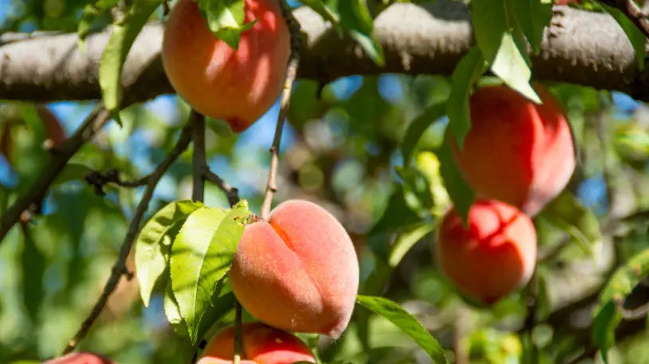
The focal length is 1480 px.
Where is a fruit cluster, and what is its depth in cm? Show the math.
Position in the image: (504, 190)
Edges: (475, 300), (537, 87)
Size in the image = sqrt((537 - 475)^2 + (300 - 87)^2) = 222 px
Physical size ≈ 14.2 cm
Depth = focal length * physical size / size in the image = 1480 * 14.2 / 222 = 94.7 cm
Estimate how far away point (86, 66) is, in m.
0.951
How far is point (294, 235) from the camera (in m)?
0.747
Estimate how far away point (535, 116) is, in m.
0.936
